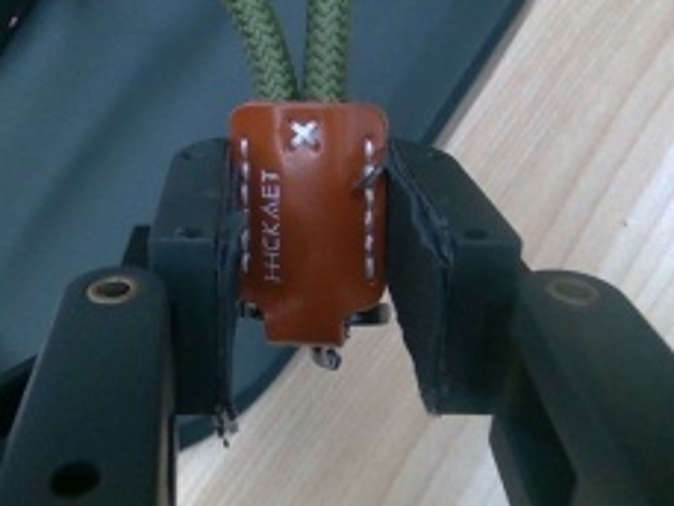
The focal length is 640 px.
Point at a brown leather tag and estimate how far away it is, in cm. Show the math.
Position in the image: (307, 145)
Endpoints: (309, 104), (309, 345)
Apparent span = 345 - 104 = 241 px
Physical span ~ 3.6 cm
Depth = focal length * physical span / apparent span = 640 * 3.6 / 241 = 9.6 cm
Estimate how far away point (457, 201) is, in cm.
8.6
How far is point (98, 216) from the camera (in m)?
0.23
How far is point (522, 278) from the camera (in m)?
0.08
